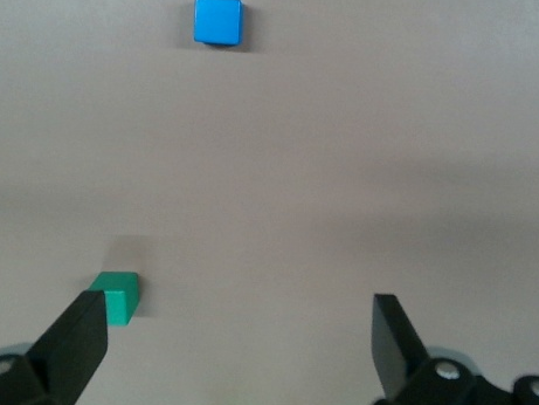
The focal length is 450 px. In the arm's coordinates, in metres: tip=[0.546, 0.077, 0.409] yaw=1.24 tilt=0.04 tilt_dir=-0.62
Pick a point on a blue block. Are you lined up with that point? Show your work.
Blue block: at (218, 21)
Spot straight below the gripper: (266, 136)
Offset right in the picture ≈ -0.049 m
Offset up in the picture ≈ 0.136 m
Picture right, in the arm's axes = (cos(yaw), sin(yaw)) = (cos(1.24), sin(1.24)) = (0.325, 0.946)
Picture up, in the arm's axes = (-sin(yaw), cos(yaw)) = (-0.946, 0.325)
Move = offset right × picture right + offset up × picture up = -0.049 × (0.325, 0.946) + 0.136 × (-0.946, 0.325) = (-0.145, -0.002) m
New position = tip + move = (0.546, 0.077) + (-0.145, -0.002) = (0.401, 0.075) m
Length of the move = √((-0.145)² + (-0.002)²) = 0.145 m
Lined up (within 0.02 m)? 0.145 ≥ 0.02, so no
